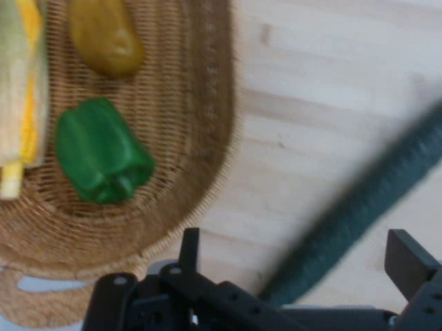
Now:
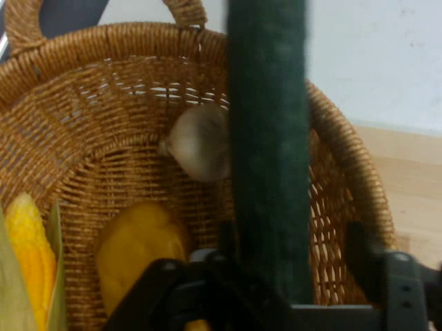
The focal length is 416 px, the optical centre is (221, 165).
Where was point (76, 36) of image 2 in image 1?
out of view
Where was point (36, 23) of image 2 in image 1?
out of view
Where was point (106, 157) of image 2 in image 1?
out of view
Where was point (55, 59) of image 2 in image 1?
out of view
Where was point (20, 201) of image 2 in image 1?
out of view
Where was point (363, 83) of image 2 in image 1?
out of view
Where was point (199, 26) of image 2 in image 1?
out of view
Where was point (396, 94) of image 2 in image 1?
out of view
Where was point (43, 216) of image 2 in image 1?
out of view
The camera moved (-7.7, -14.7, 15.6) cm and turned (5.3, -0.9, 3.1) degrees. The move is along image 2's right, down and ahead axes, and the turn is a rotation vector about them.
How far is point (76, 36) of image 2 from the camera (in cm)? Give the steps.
Same point in image 1: out of view, so can't triangulate
Depth ≈ 22.1 cm
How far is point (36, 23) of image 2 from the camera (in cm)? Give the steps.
Same point in image 1: out of view, so can't triangulate
Depth ≈ 21.5 cm
